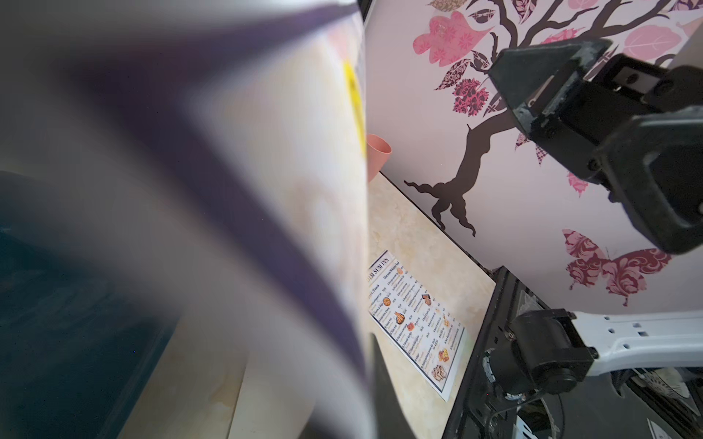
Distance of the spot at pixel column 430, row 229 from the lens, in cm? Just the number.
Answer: 64.4
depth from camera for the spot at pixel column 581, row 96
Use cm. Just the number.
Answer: 17.4
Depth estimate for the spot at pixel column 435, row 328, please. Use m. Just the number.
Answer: 0.433
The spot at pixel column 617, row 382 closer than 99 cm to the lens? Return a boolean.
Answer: True
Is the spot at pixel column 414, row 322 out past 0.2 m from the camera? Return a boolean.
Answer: True
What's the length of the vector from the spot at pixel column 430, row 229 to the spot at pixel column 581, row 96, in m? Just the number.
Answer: 0.487
